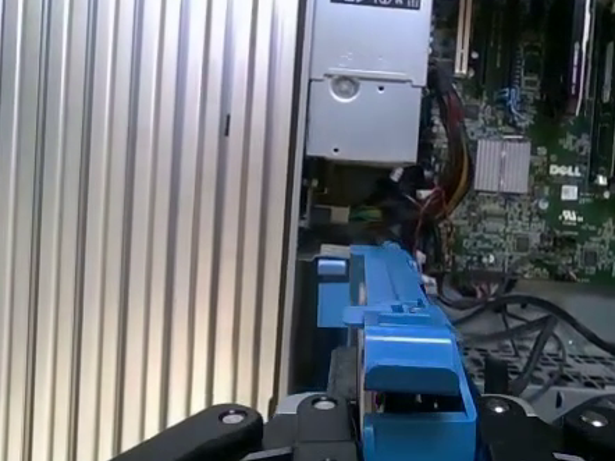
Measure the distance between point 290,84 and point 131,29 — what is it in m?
0.14

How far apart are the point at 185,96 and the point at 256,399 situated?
0.894 ft

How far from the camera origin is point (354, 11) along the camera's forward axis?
29.5 cm

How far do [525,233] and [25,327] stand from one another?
1.457ft

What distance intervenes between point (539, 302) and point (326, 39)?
29.3 cm

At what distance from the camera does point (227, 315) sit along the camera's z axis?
0.49 metres

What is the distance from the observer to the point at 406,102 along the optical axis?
299 millimetres

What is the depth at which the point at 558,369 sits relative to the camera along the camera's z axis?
1.342 feet

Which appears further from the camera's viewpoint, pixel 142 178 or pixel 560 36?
pixel 142 178

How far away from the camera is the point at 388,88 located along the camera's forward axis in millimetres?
299

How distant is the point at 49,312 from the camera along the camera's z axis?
0.51m

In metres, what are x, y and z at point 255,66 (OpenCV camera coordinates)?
(-0.045, -0.143, 0.471)

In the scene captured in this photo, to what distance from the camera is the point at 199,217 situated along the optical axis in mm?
490

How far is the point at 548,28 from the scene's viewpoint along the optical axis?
423 mm

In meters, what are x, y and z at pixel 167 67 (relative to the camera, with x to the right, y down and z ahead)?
(-0.121, -0.142, 0.475)

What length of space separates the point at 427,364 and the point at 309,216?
0.23 meters

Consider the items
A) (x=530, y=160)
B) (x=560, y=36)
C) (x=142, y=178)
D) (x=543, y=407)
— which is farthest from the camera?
(x=142, y=178)

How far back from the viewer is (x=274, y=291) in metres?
0.49

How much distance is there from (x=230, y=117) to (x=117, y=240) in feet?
0.48

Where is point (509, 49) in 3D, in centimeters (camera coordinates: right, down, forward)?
(16.7, -14.9, 42.9)

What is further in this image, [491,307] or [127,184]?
[127,184]

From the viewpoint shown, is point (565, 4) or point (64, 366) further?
point (64, 366)

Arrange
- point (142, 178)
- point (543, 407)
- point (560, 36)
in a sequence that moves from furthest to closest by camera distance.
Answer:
point (142, 178) → point (560, 36) → point (543, 407)
